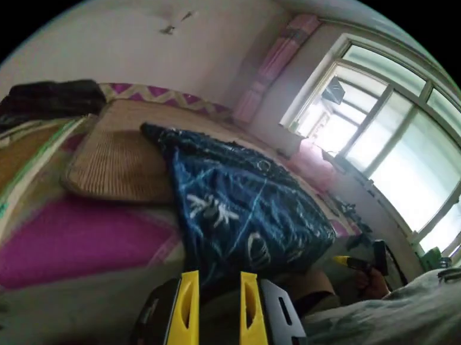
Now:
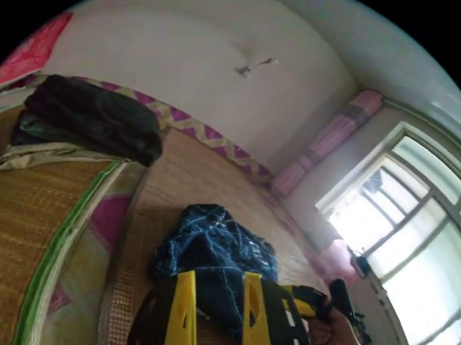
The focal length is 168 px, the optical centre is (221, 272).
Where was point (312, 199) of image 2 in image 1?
[275, 118]
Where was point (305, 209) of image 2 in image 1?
[271, 129]
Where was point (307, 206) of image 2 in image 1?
[272, 126]
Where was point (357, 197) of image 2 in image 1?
[321, 102]
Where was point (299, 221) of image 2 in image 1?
[269, 141]
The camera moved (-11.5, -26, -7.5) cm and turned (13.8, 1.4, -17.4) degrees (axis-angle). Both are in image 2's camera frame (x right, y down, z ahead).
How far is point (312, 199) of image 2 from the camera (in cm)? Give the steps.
In image 1: (275, 118)
Lens distortion: too large to triangulate
Estimated depth ≈ 192.5 cm
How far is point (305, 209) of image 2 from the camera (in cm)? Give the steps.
In image 1: (271, 129)
Lens distortion: too large to triangulate
Estimated depth ≈ 200.6 cm
